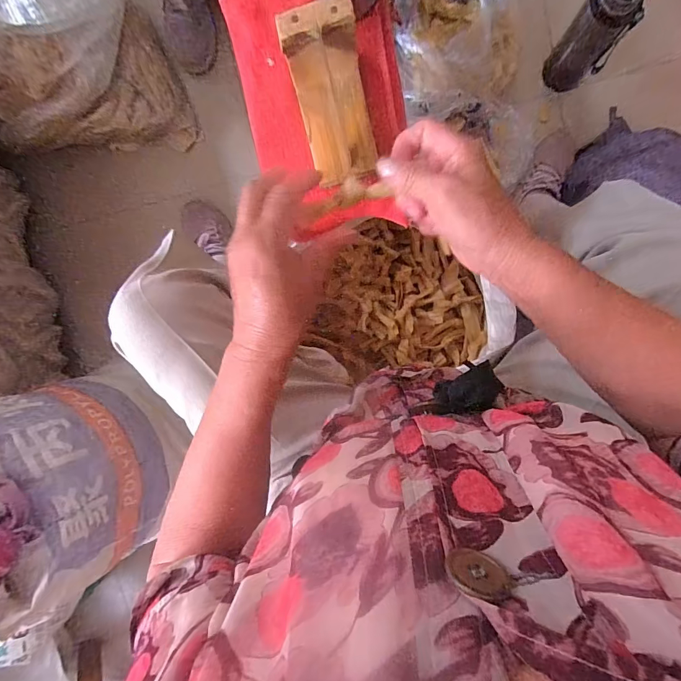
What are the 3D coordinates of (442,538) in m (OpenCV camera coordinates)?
(0.053, 0.101, 0.190)

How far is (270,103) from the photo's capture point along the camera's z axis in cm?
39.1

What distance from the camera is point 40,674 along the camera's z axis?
0.844m

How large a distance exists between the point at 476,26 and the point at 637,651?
2.550 ft

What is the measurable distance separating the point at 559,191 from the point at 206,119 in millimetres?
682

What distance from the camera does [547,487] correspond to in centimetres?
20.0

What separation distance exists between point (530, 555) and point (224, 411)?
0.754 ft

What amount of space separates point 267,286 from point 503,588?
222 mm

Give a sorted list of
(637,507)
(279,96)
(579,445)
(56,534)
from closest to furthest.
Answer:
(637,507)
(579,445)
(279,96)
(56,534)

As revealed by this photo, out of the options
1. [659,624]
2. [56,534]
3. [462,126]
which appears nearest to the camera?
[659,624]

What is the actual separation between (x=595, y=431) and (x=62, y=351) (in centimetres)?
98.0

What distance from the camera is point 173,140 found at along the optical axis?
806 mm

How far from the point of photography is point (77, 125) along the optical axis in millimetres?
738

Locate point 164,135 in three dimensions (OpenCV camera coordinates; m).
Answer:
(-0.336, -0.392, 0.796)

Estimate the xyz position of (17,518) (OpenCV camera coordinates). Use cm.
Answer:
(-37.3, 20.8, 45.6)

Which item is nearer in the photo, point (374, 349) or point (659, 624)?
point (659, 624)

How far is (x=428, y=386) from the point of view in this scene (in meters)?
0.363

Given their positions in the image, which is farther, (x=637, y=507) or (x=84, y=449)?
(x=84, y=449)

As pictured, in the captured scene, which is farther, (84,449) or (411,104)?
(411,104)

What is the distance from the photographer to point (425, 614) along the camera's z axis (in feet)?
0.529

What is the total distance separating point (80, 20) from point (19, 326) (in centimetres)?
51.8

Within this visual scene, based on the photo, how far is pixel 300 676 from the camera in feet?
0.500

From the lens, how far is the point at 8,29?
59.0 centimetres
